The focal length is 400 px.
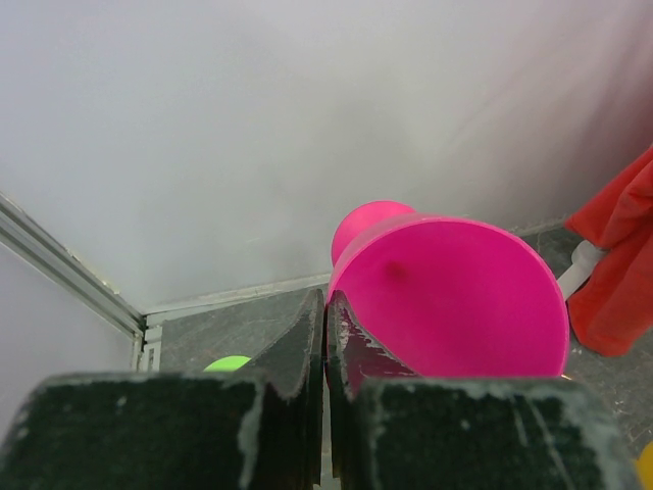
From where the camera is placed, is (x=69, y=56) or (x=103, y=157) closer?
(x=69, y=56)

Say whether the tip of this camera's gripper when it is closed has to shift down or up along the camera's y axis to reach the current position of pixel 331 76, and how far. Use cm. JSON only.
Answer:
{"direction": "up", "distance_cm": 19.6}

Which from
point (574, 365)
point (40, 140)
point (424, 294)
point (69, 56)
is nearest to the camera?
point (424, 294)

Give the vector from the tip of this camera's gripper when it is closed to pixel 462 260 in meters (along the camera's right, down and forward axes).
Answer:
(0.057, -0.012, 0.017)

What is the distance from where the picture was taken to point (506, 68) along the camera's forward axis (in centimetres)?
44.0

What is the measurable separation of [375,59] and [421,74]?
56mm

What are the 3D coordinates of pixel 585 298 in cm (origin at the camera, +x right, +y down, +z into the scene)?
(34.5, 7.4, 53.9)

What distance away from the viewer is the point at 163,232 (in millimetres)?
570

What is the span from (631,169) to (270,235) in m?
0.45

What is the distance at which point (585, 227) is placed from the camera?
49.5 centimetres

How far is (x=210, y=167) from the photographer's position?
492mm

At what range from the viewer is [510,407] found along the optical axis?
32 mm

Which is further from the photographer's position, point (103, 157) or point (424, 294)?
point (103, 157)

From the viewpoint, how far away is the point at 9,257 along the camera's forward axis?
0.51m

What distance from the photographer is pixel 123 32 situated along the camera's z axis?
35.9cm

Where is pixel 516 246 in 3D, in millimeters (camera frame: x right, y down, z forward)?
(61, 1, 132)

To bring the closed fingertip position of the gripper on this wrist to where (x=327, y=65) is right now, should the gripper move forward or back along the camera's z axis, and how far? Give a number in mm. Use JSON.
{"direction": "forward", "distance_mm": 259}

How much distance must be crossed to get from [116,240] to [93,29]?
304 millimetres

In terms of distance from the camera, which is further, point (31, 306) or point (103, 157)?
point (31, 306)

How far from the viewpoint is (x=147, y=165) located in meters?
0.48

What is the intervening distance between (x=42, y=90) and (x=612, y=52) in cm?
61.3

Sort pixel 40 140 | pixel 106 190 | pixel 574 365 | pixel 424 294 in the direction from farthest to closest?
pixel 574 365
pixel 106 190
pixel 40 140
pixel 424 294

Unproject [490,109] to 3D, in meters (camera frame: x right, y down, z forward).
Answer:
(0.191, -0.163, 0.480)

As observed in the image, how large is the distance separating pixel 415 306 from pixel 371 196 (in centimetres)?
38.0

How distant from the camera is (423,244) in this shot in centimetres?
18.3

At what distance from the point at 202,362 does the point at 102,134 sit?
1.245ft

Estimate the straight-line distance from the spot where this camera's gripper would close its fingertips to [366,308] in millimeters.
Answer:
59
